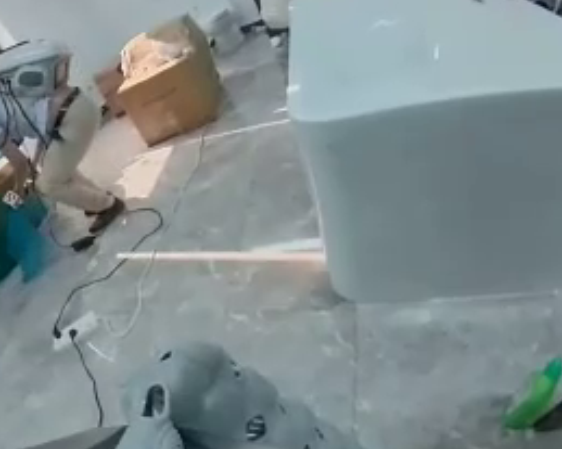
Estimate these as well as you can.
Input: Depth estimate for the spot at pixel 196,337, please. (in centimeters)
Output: 101.7 cm
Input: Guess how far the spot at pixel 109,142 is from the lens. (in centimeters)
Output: 280.0 cm
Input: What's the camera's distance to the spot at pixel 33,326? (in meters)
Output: 1.231 m
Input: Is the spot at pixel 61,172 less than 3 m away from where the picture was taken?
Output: yep
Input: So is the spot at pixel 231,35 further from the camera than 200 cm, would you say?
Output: yep
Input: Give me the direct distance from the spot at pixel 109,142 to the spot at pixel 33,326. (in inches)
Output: 82.4 in
